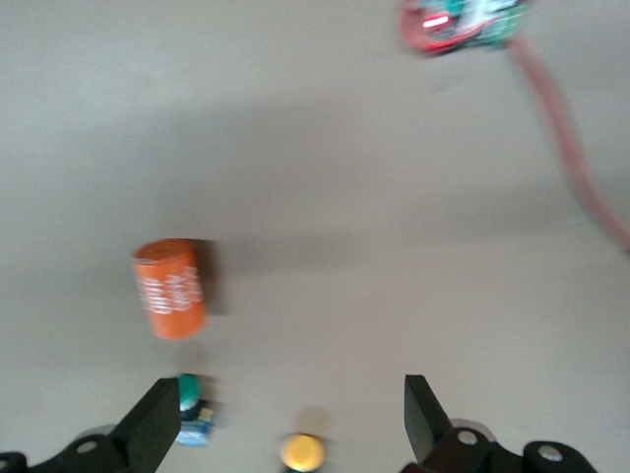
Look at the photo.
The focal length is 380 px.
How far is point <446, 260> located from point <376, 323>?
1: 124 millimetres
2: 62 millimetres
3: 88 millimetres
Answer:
3
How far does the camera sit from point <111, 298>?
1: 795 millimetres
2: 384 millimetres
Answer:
2
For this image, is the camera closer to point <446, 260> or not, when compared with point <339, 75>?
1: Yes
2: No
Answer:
2
